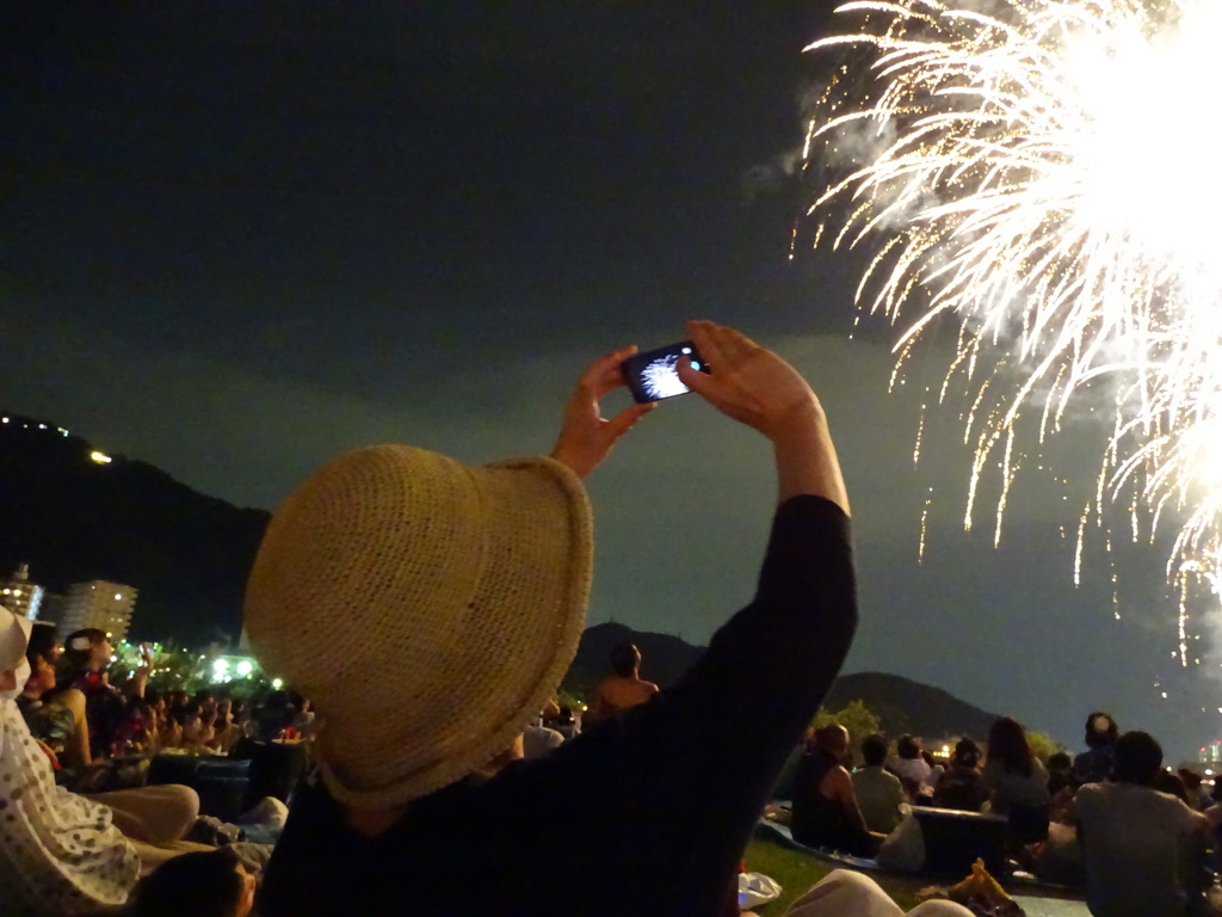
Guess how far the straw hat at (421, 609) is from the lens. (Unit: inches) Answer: ~39.2 inches
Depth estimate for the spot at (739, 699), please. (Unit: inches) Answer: ~37.8 inches
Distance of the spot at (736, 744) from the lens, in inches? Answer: ~37.7 inches
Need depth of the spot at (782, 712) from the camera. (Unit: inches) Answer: ~37.8 inches
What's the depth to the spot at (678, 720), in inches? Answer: ~37.9 inches
